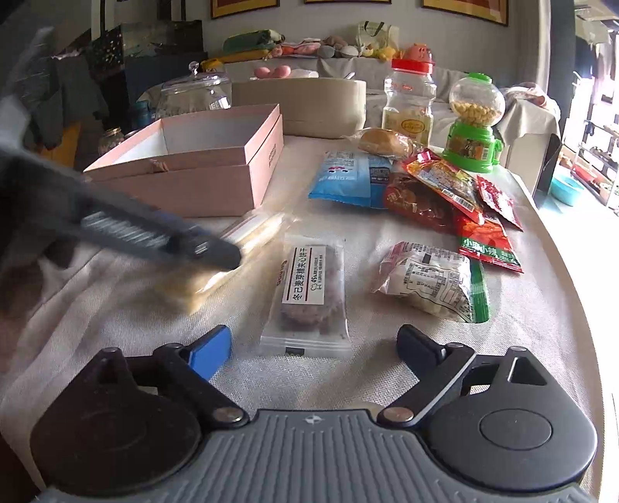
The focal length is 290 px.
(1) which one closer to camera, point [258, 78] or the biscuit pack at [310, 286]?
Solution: the biscuit pack at [310, 286]
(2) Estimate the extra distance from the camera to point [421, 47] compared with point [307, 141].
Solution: approx. 110.5 centimeters
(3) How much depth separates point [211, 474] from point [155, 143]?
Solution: approx. 33.1 centimeters
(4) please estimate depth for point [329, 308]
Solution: approx. 17.1 centimeters
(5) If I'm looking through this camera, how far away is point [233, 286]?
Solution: approx. 18.8 centimeters
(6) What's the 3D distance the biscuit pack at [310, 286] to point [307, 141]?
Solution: approx. 32.0 centimeters
